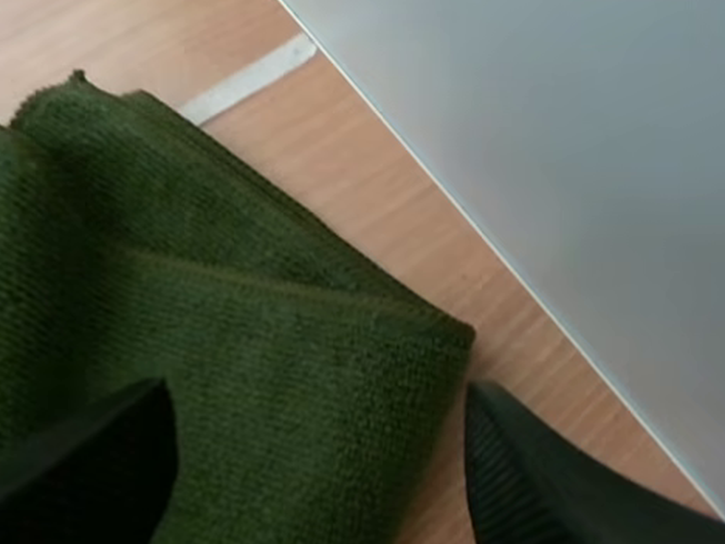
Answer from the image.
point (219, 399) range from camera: 171 mm
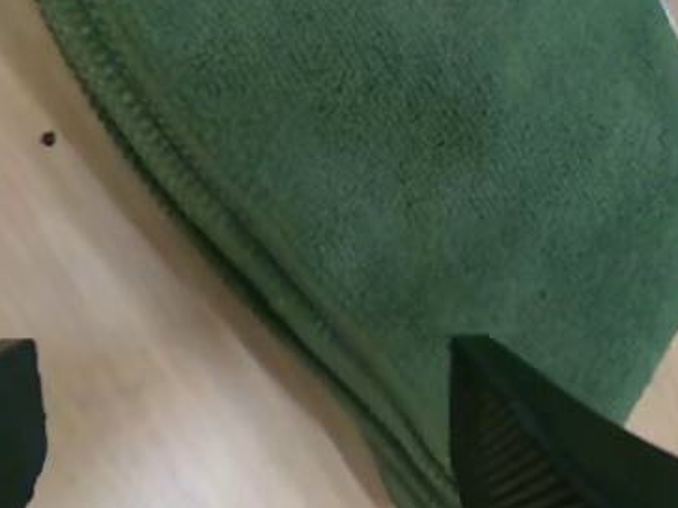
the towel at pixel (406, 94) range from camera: 161 mm
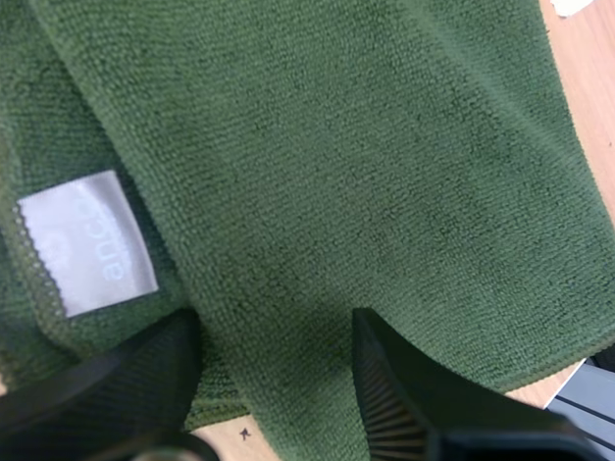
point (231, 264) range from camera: 112 mm
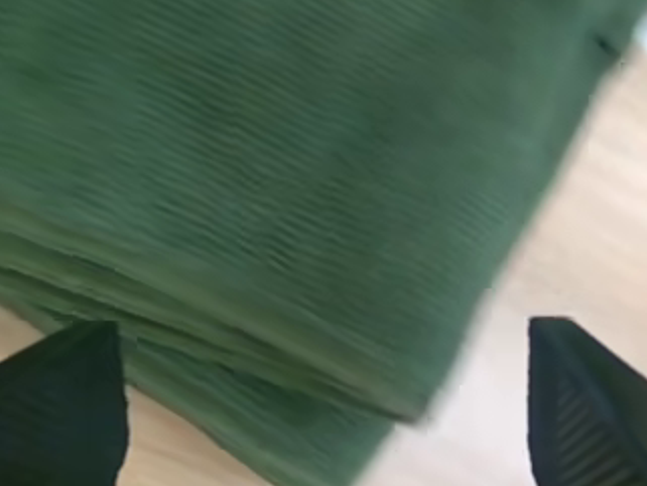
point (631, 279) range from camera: 227 mm
